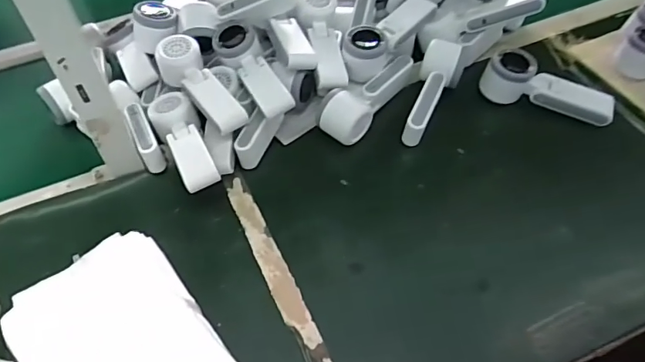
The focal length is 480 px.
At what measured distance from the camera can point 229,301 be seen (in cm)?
49.6

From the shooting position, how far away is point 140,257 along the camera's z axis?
1.577ft

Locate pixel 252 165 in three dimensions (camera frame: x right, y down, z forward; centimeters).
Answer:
(-8.8, -1.9, 59.3)

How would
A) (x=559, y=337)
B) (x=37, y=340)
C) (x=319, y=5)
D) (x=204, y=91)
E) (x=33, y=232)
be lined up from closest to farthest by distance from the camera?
(x=37, y=340)
(x=559, y=337)
(x=33, y=232)
(x=204, y=91)
(x=319, y=5)

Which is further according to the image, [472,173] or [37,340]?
[472,173]

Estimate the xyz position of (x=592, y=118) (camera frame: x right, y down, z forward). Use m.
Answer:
(0.344, -0.080, 0.640)

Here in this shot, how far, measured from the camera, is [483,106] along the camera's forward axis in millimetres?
688

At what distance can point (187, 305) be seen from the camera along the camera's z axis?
0.45 meters

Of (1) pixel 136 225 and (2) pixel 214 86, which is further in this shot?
(2) pixel 214 86

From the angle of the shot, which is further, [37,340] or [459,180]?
[459,180]

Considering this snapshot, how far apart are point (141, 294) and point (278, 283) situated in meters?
0.14

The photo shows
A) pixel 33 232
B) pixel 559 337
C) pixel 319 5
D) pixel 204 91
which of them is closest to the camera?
pixel 559 337

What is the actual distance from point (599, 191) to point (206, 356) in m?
0.59

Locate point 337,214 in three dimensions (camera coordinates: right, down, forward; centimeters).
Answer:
(1.6, 3.9, 54.8)

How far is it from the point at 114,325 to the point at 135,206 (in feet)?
0.54

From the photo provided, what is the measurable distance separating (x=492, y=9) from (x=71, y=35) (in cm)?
52.8

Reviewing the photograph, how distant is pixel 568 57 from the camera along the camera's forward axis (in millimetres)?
709

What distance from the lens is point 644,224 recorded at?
0.62 metres

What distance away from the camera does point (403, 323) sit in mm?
512

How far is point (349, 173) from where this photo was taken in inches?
23.37

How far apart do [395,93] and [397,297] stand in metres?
0.28

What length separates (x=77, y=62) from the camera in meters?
0.46

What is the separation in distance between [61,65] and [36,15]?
0.05 metres
